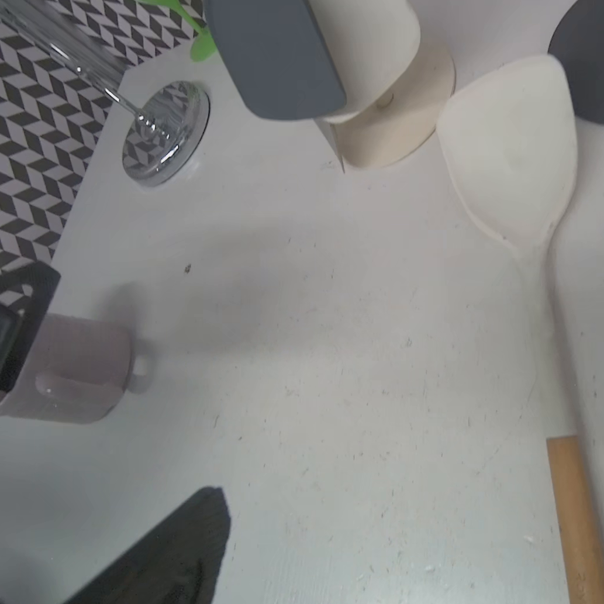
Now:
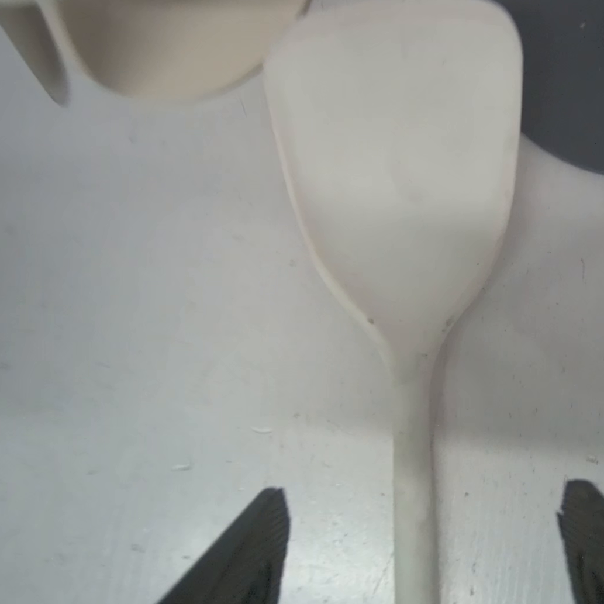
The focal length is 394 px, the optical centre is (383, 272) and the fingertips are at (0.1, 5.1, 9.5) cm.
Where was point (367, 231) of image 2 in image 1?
[492, 191]
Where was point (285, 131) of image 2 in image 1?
[445, 155]
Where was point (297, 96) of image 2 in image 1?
[450, 136]
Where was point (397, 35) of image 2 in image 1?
[498, 91]
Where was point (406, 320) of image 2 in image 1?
[525, 233]
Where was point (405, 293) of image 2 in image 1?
[519, 218]
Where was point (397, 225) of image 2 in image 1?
[509, 184]
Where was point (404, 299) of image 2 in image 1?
[522, 222]
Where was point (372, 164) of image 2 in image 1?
[490, 157]
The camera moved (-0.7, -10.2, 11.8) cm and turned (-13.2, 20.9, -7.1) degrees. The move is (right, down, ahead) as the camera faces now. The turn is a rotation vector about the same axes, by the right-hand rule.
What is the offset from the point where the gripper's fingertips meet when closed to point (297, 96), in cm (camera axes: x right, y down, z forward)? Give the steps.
Same point in image 1: (450, 136)
Lens distortion: small, but non-square pixels can throw off triangulation
Depth by eye ≈ 16.7 cm
Right of the camera ≈ -3.7 cm
Down from the camera ≈ -7.0 cm
From the fingertips = (right, down, depth) − fingertips = (-3.7, -7.0, 16.7) − (0.1, 5.1, 9.5) = (-3.8, -12.1, 7.2) cm
Would closing now pinch that exact spot? no
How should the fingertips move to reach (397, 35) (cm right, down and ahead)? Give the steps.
Same point in image 1: (498, 91)
Lens distortion: small, but non-square pixels can throw off triangulation
Depth by eye ≈ 16.0 cm
Right of the camera ≈ 0.6 cm
Down from the camera ≈ -9.0 cm
From the fingertips = (right, down, depth) − fingertips = (0.6, -9.0, 16.0) − (0.1, 5.1, 9.5) = (0.5, -14.1, 6.5) cm
Would closing now pinch that exact spot? no
